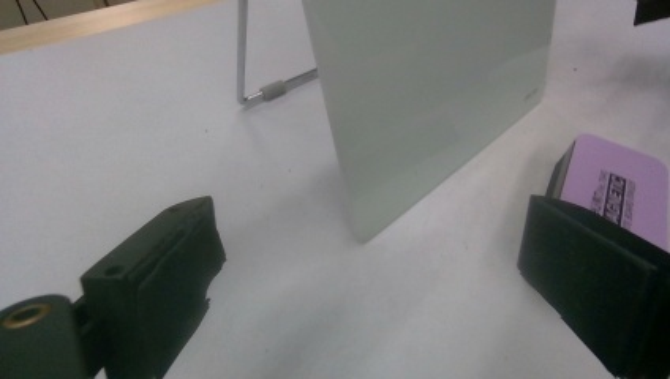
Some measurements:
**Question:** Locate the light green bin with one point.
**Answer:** not found

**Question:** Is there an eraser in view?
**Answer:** yes

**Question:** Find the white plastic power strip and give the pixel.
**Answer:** no white plastic power strip in view

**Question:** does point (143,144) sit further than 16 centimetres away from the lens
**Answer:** yes

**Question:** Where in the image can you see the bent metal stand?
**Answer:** (274,90)

